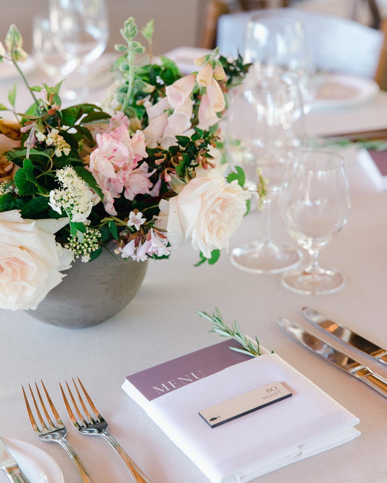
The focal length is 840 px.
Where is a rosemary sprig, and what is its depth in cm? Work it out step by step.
Pixel: (232, 333)
Edge pixels: (197, 310), (261, 354)
Size in pixels = sqrt((261 - 197)^2 + (354 - 310)^2) = 78 px
Real size: about 7.0 cm
Depth = focal length * real size / size in pixels = 840 * 7.0 / 78 = 75.4 cm
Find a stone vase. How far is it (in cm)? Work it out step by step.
Pixel: (91, 292)
Edge pixels: (38, 319), (146, 263)
Size in pixels = sqrt((146 - 38)^2 + (319 - 263)^2) = 122 px
Real size: about 11.1 cm
Depth = focal length * real size / size in pixels = 840 * 11.1 / 122 = 76.4 cm
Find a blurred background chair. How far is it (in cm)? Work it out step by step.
Pixel: (321, 40)
Edge pixels: (217, 24), (382, 50)
Size in pixels = sqrt((382 - 217)^2 + (50 - 24)^2) = 167 px
Real size: about 33.2 cm
Depth = focal length * real size / size in pixels = 840 * 33.2 / 167 = 167.0 cm
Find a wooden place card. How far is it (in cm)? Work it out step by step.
Pixel: (244, 403)
Edge pixels: (203, 419), (286, 388)
Size in pixels = sqrt((286 - 203)^2 + (419 - 388)^2) = 89 px
Real size: about 7.0 cm
Depth = focal length * real size / size in pixels = 840 * 7.0 / 89 = 66.1 cm
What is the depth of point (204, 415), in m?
0.663
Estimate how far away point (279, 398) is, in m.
0.677
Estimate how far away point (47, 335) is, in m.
0.794
